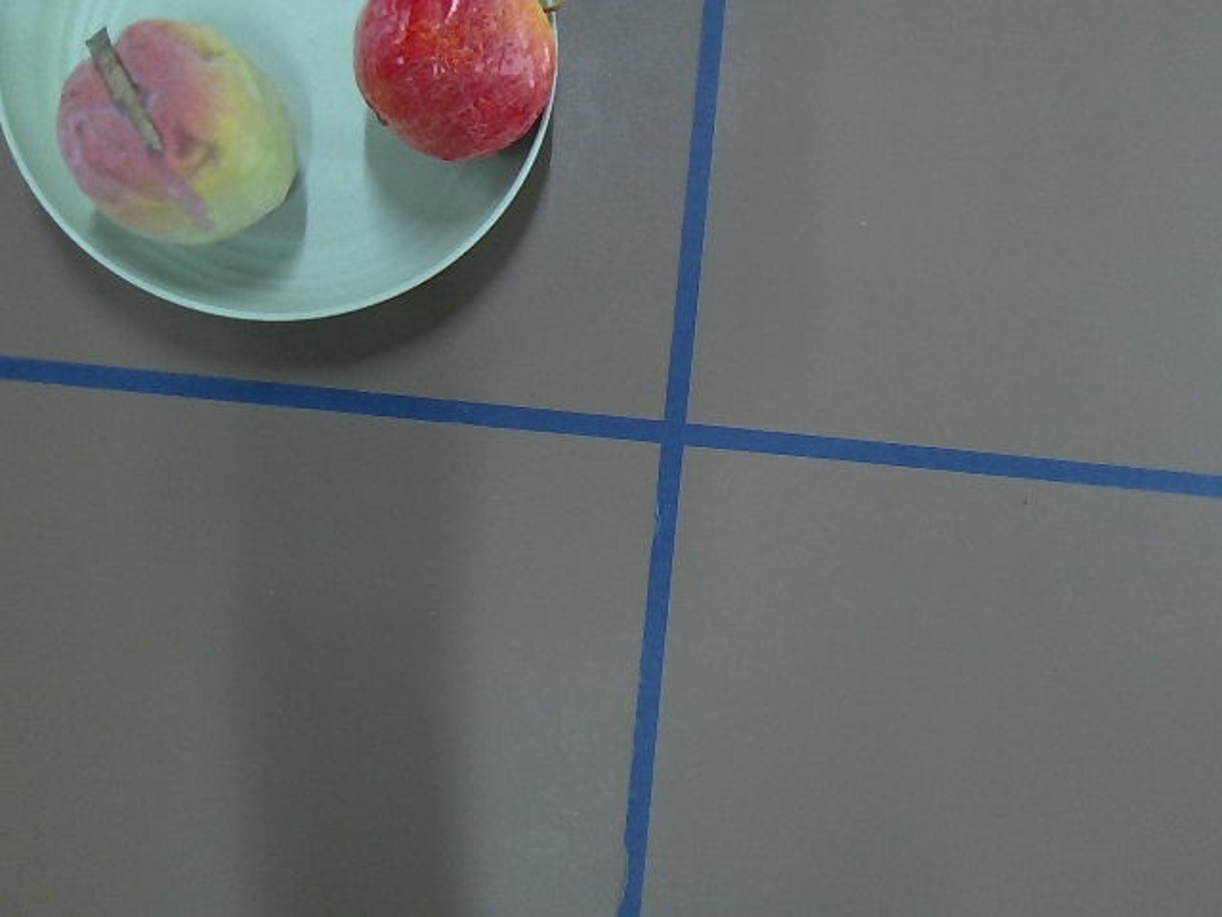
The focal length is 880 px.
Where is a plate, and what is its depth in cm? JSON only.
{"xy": [379, 214], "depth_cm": 38.6}
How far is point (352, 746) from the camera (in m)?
0.385
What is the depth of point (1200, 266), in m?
0.426
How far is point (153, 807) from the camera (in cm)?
37.7
